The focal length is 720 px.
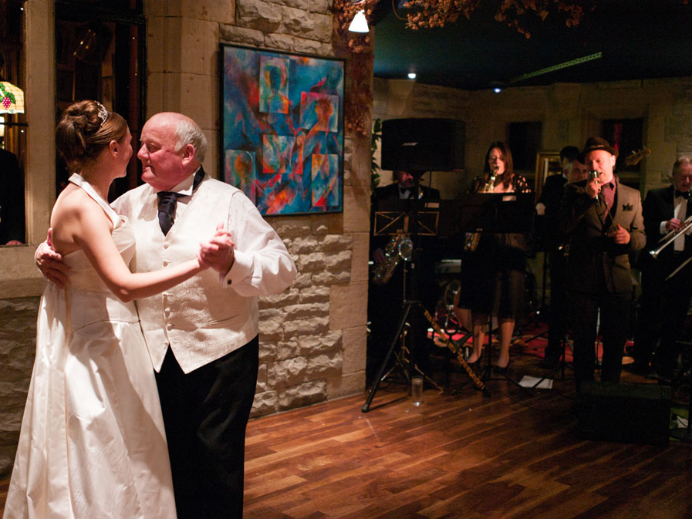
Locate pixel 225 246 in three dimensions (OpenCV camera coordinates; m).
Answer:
(-0.37, -0.04, 2.20)

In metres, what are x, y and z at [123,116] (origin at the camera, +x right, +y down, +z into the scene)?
(-1.28, -0.82, 4.10)

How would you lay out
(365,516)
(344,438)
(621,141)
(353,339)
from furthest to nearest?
1. (621,141)
2. (353,339)
3. (344,438)
4. (365,516)

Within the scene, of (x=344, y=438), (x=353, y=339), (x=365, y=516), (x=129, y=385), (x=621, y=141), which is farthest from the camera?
(x=621, y=141)

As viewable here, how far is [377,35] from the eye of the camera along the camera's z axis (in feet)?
21.4

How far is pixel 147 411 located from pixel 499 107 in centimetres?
905

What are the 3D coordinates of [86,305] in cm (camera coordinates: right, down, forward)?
(-83, 15, 230)

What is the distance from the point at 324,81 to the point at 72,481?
3.36m

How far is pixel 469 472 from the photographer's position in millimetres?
3932

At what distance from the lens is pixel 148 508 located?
2312 millimetres

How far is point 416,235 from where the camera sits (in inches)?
202

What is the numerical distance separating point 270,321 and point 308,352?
1.45 ft

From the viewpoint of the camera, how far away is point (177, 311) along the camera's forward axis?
246cm

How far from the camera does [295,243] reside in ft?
15.8

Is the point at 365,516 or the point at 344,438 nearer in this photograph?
the point at 365,516

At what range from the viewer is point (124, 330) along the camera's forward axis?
235 centimetres

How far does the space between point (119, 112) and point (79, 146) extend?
1.96 m

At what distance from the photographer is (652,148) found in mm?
8892

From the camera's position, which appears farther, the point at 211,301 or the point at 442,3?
the point at 442,3

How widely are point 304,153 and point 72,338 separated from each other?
9.07 feet

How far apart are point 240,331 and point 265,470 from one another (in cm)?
158

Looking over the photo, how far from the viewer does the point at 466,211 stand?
17.5ft
